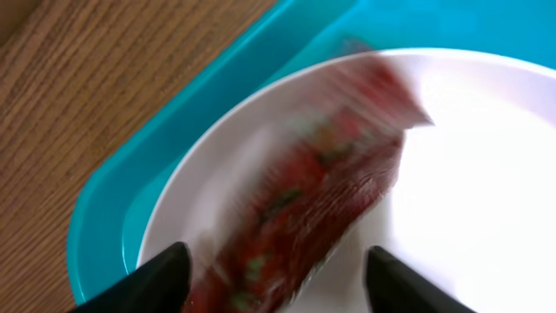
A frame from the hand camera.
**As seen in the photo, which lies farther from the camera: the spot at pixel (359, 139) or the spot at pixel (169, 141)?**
the spot at pixel (169, 141)

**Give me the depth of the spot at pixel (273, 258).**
around 0.106 meters

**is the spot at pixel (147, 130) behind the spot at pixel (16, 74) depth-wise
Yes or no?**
no

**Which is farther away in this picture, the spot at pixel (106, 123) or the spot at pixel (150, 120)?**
the spot at pixel (106, 123)

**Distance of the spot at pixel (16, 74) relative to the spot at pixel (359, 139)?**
around 0.186 meters

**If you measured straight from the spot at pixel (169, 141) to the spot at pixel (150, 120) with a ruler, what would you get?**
around 0.012 meters

